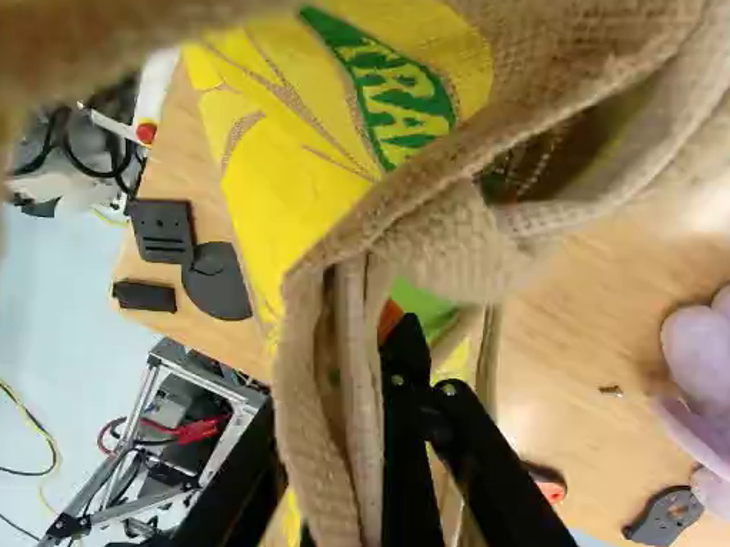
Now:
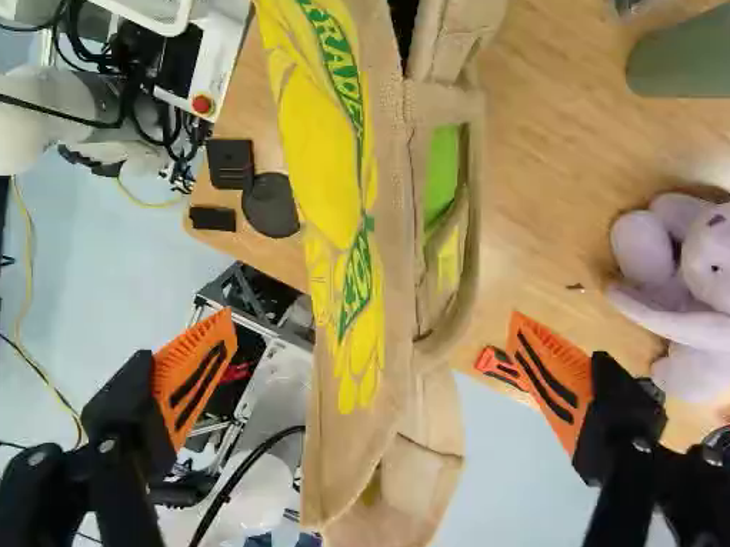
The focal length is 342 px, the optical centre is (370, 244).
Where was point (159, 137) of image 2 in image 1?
[105, 166]
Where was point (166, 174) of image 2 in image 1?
[118, 206]
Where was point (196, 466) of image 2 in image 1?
[161, 525]
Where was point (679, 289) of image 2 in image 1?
out of view
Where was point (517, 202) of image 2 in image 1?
[542, 288]
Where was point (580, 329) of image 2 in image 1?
[614, 437]
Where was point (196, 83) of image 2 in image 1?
[142, 108]
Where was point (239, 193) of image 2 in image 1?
[176, 266]
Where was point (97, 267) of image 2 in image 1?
[65, 287]
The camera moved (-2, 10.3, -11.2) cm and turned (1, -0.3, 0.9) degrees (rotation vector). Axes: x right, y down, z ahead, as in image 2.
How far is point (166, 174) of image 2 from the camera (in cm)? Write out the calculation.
Same point in image 1: (118, 206)
Lens distortion: small
Corrected for the turn = (118, 206) rotated by (-1, 0.3, -0.9) degrees = (121, 216)
Shift in x = 121 - 166 = -45 px
Pixels from centre = 121 - 370 = -249 px
Depth = (focal length * move right - pixels from centre * move ahead) / shift = (342 * (-2) - (-249) * (-11.2)) / (-45) = (-684 - 2788.8) / (-45) = -3472.8 / (-45) = 77.2 cm
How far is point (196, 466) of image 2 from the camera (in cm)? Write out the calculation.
Same point in image 1: (161, 525)
Lens distortion: small
Corrected for the turn = (161, 525) rotated by (-1, 0.3, -0.9) degrees = (165, 538)
Shift in y = 538 - 466 = 72 px
Pixels from centre = 538 - 244 = 294 px
Depth = (focal length * move down - pixels from centre * move ahead) / shift = (342 * 10.3 - 294 * (-11.2)) / 72 = (3522.6 - (-3292.8)) / 72 = 6815.4 / 72 = 94.7 cm
